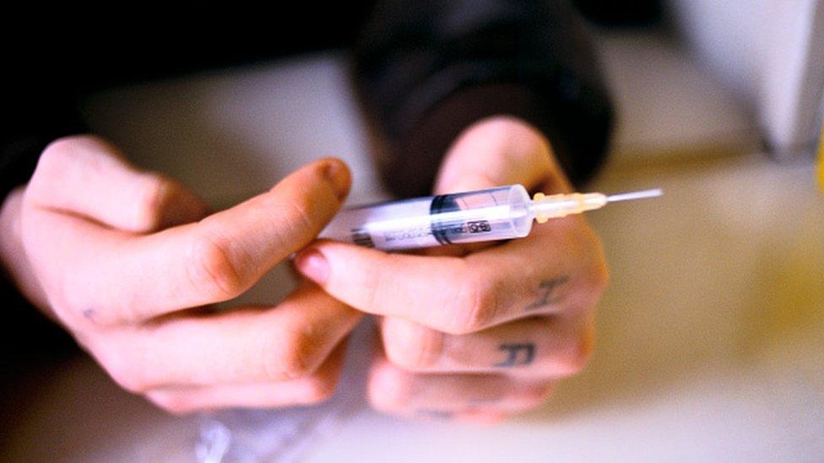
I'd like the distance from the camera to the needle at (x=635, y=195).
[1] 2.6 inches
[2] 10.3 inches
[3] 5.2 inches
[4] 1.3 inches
[2] 10.3 inches
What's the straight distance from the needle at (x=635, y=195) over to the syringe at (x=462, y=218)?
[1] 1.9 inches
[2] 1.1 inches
[1] 1.9 inches
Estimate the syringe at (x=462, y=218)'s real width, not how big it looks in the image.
0.5 inches
